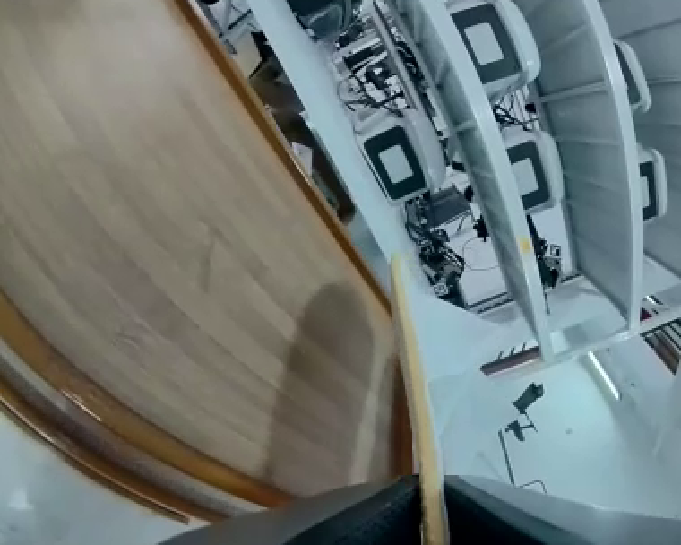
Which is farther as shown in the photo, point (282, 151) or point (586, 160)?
point (586, 160)

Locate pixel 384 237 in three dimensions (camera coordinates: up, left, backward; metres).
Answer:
(0.112, -0.134, -0.872)

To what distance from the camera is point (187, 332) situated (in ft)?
0.485

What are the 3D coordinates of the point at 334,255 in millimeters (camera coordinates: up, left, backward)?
(20, 7, -325)

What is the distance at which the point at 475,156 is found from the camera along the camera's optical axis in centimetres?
103.5

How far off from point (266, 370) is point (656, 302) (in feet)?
17.349

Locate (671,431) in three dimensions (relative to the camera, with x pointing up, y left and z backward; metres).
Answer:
(-1.669, -3.878, -1.301)

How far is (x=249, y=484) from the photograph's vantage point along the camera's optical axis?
112 mm

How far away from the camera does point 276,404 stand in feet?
0.542

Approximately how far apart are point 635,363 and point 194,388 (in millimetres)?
5121

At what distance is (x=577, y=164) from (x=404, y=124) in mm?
774

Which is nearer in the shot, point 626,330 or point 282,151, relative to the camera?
point 282,151

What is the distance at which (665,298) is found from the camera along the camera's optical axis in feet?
7.181

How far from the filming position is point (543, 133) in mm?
764

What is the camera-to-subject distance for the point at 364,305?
0.333m

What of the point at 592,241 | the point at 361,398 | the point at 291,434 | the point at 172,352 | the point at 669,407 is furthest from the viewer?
the point at 669,407

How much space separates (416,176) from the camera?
950 millimetres

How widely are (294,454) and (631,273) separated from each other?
1.200 m

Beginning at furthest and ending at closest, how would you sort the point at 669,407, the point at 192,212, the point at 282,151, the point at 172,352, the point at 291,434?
the point at 669,407 > the point at 282,151 > the point at 192,212 > the point at 291,434 > the point at 172,352

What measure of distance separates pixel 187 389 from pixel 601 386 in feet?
18.112

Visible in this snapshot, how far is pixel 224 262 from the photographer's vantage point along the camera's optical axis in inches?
7.66

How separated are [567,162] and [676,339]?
13.416 feet
